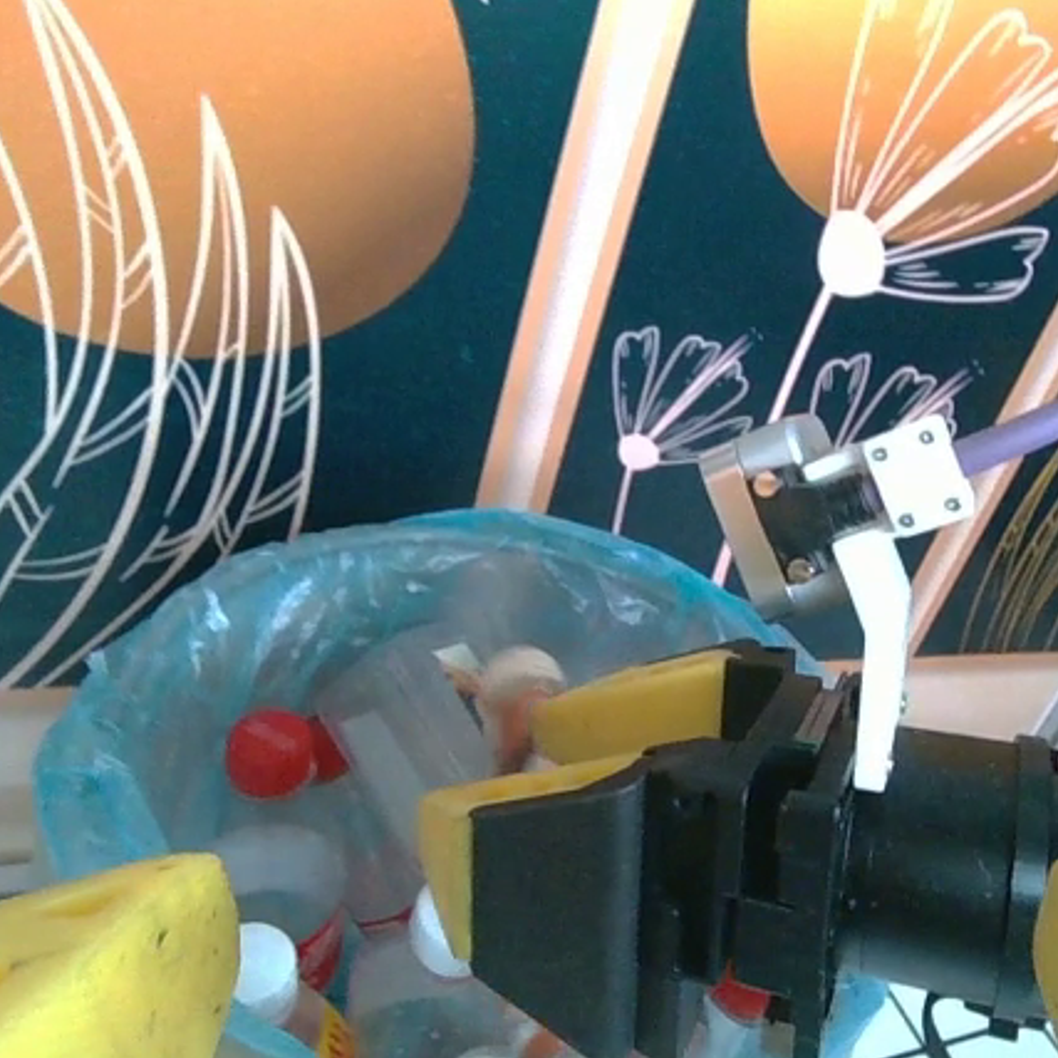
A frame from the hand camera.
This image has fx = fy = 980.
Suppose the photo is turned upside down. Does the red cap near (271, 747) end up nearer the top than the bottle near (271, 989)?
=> no
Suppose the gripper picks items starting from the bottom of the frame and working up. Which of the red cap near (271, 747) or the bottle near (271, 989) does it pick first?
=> the bottle
